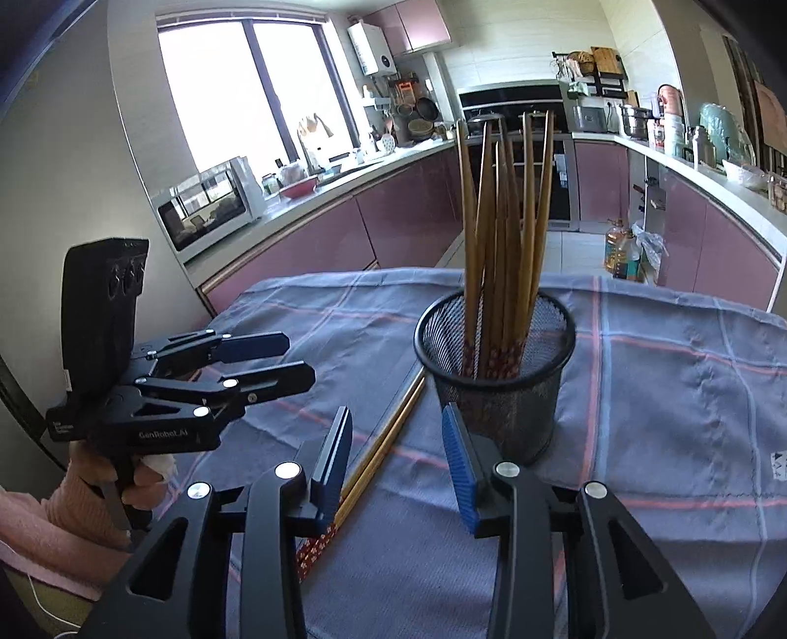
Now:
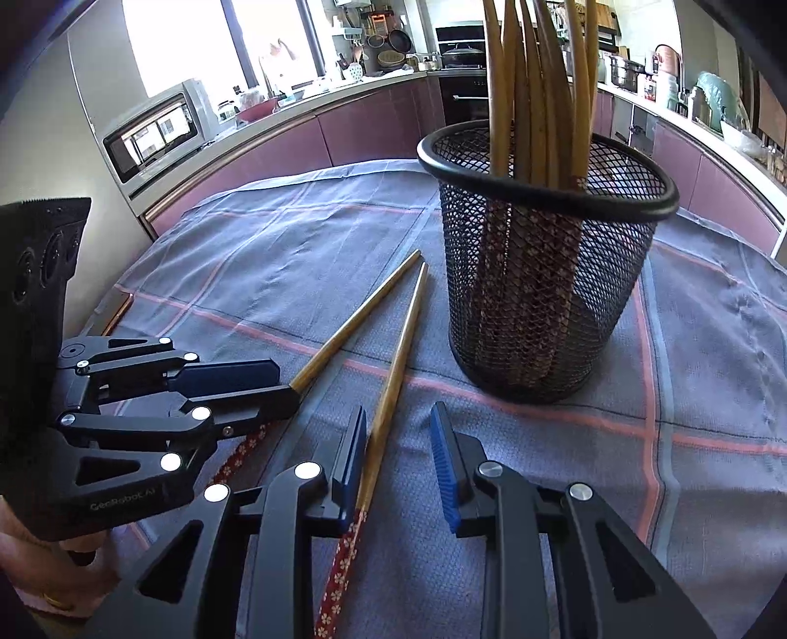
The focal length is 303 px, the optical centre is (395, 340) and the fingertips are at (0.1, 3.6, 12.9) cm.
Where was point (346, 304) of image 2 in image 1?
[378, 403]
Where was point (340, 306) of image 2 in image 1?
[374, 404]
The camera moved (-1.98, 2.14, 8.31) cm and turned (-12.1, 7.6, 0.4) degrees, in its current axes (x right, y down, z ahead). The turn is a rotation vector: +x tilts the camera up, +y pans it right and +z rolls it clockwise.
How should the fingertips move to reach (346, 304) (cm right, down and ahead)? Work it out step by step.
Same point in image 1: (378, 403)
Lens distortion: small
Without the rotation = (378, 403) rotated by (12.1, -7.6, -0.4) degrees = (338, 339)
Disparity in y = 339 - 304 = 35 px
Pixels from centre = 339 - 340 = -1 px
Depth = (focal length * move down - pixels from centre * move ahead) / disparity = (303 * 2.14 - (-1) * 8.31) / 35 = (648.42 - (-8.31)) / 35 = 656.73 / 35 = 18.8 cm
Right of the camera = (x - centre x) * depth / focal length = (346 - 395) * 18.8 / 303 = -3.0 cm
Down from the camera = (y - centre y) * depth / focal length = (304 - 340) * 18.8 / 303 = -2.2 cm
Offset = (right, down, depth) - fingertips = (-3.0, -2.2, 18.8) - (0.1, 3.6, 12.9) = (-3.1, -5.8, 5.9) cm
Would closing now pinch that exact spot? no
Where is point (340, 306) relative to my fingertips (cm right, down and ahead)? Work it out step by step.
Same point in image 1: (374, 404)
Lens distortion: small
Without the rotation = (374, 404) rotated by (12.1, -7.6, -0.4) degrees = (334, 340)
Disparity in y = 340 - 306 = 34 px
Pixels from centre = 340 - 340 = 0 px
Depth = (focal length * move down - pixels from centre * move ahead) / disparity = (303 * 2.14 - 0 * 8.31) / 34 = (648.42 - 0) / 34 = 648.42 / 34 = 19.1 cm
Right of the camera = (x - centre x) * depth / focal length = (340 - 395) * 19.1 / 303 = -3.5 cm
Down from the camera = (y - centre y) * depth / focal length = (306 - 340) * 19.1 / 303 = -2.1 cm
Offset = (right, down, depth) - fingertips = (-3.5, -2.1, 19.1) - (0.1, 3.6, 12.9) = (-3.6, -5.7, 6.2) cm
Would closing now pinch that exact spot? no
